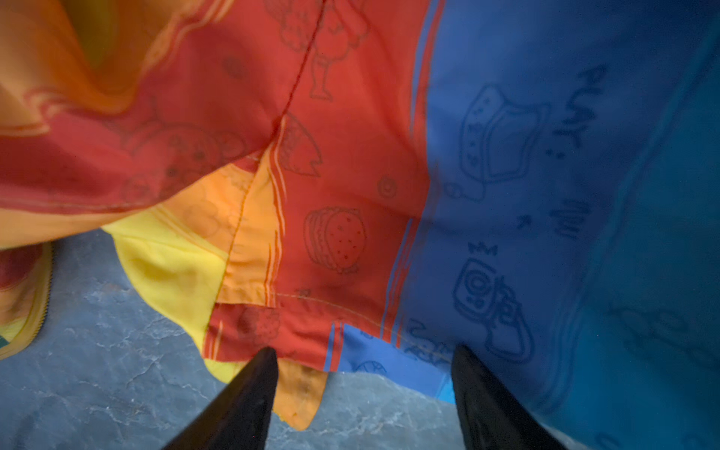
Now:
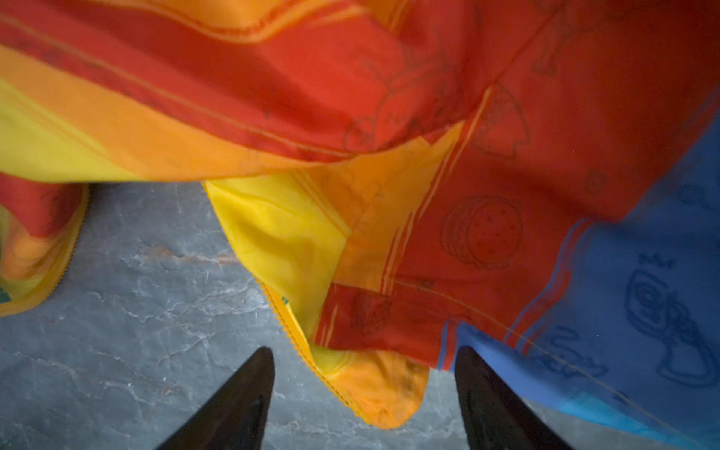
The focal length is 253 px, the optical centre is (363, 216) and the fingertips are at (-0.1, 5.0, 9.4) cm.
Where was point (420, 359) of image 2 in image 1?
[312, 363]
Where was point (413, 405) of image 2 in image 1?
[312, 406]
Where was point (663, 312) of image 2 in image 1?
[489, 297]
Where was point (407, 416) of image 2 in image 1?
[310, 417]
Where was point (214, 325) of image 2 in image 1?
[161, 348]
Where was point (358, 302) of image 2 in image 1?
[245, 317]
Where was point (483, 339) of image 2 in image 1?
[366, 338]
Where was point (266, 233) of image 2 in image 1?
[158, 265]
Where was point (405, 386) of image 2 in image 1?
[301, 389]
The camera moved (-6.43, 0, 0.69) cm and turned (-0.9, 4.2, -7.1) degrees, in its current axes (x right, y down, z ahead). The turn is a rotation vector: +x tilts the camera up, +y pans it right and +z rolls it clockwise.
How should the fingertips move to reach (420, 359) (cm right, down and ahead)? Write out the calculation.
In image 1: (312, 363)
Lens distortion: small
With the camera's turn undone = (312, 363) rotated by (0.9, -4.2, 7.1) degrees = (275, 352)
Shift in x = 275 - 420 = -145 px
Pixels from centre = 275 - 363 = -88 px
Depth = (focal length * move right - pixels from centre * move ahead) / shift = (253 * (-6.43) - (-88) * 0.69) / (-145) = (-1626.79 - (-60.72)) / (-145) = -1566.07 / (-145) = 10.8 cm
Right of the camera ≈ 2.4 cm
Down from the camera ≈ 5.7 cm
Offset = (right, down, depth) - fingertips = (2.4, 5.7, 10.8) - (-0.1, 5.0, 9.4) = (2.5, 0.7, 1.4) cm
If I closed now, would that point be between the fingertips? maybe
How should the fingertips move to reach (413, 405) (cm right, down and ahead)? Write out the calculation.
In image 1: (312, 406)
Lens distortion: small
With the camera's turn undone = (312, 406) rotated by (0.9, -4.2, 7.1) degrees = (270, 395)
Shift in x = 270 - 413 = -143 px
Pixels from centre = 270 - 363 = -93 px
Depth = (focal length * move right - pixels from centre * move ahead) / shift = (253 * (-6.43) - (-93) * 0.69) / (-143) = (-1626.79 - (-64.17)) / (-143) = -1562.62 / (-143) = 10.9 cm
Right of the camera ≈ 2.2 cm
Down from the camera ≈ 7.6 cm
Offset = (right, down, depth) - fingertips = (2.2, 7.6, 10.9) - (-0.1, 5.0, 9.4) = (2.3, 2.6, 1.5) cm
If I closed now, would that point be between the fingertips? no
